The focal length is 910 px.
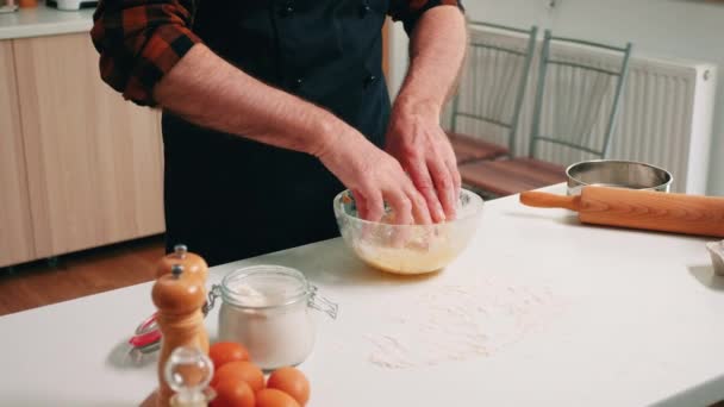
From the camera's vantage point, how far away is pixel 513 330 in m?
1.12

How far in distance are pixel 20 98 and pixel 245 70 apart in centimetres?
175

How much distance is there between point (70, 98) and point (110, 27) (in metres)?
1.94

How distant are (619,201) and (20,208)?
220 cm

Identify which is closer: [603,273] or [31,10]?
[603,273]

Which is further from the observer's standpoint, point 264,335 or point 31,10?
point 31,10

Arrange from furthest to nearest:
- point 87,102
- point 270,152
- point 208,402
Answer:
point 87,102
point 270,152
point 208,402

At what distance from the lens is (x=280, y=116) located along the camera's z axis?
117cm

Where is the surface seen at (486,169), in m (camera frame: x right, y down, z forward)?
(0.42, -0.11, 3.05)

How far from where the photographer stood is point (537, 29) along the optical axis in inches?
132

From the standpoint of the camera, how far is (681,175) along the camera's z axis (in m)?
2.99

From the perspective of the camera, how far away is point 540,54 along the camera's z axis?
334cm

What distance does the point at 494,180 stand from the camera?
2.94m

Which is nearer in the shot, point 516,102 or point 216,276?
point 216,276

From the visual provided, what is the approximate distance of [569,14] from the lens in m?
3.35

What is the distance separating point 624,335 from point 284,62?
0.65 meters

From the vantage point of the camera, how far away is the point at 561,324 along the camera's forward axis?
1144mm

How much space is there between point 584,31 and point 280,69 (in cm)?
217

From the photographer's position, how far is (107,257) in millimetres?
3322

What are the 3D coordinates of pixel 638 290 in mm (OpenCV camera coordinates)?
(381, 120, 1250)

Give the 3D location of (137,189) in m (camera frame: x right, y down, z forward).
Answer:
(-0.80, -0.05, 3.24)

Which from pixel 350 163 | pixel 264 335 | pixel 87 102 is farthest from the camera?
pixel 87 102

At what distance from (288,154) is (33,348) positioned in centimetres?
53
